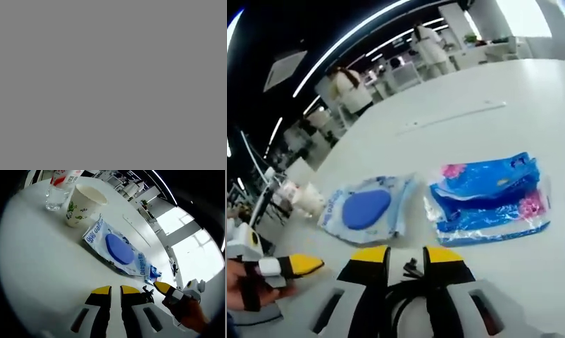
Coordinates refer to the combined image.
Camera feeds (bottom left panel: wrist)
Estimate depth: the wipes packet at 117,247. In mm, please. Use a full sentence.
Seen from the camera, the wipes packet at 117,247 lies at a depth of 200 mm.
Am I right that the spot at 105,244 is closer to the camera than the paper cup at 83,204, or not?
No.
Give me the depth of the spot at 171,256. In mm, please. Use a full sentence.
In camera coordinates, the spot at 171,256 has a depth of 1950 mm.
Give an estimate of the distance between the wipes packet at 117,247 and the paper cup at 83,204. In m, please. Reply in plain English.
Straight-line distance, the wipes packet at 117,247 to the paper cup at 83,204: 0.135 m.
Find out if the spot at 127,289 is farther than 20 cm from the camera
No.
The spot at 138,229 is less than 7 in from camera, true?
No.
